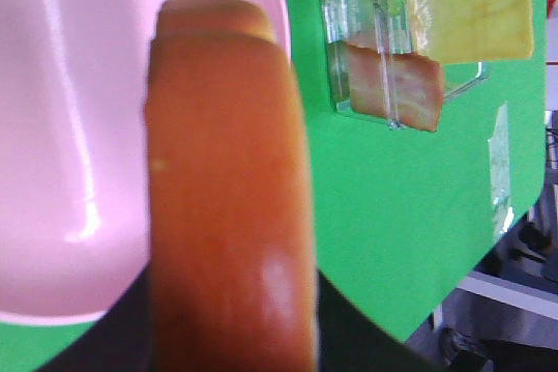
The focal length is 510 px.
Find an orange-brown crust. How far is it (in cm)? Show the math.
Pixel: (229, 219)
Edge pixels: (149, 199), (310, 194)
Size in the image = √((310 - 149)² + (199 - 194)²) = 161 px
True size ≈ 2.0 cm
Distance from the camera = focal length × true size / size in the image = 510 × 2.0 / 161 = 6.3 cm
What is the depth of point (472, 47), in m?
0.386
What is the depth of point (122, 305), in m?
0.085
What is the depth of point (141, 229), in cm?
24.7
